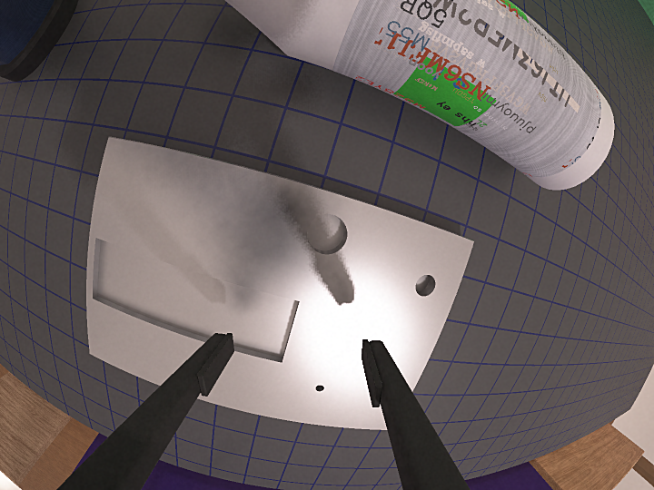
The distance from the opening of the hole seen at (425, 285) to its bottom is 8 millimetres.
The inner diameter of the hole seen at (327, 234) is 17 millimetres.
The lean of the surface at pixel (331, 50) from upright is 8 degrees.
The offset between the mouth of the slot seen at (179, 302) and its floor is 5 millimetres.
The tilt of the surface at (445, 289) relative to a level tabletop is 0 degrees.
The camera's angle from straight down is 11 degrees.
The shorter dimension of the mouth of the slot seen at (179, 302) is 34 millimetres.
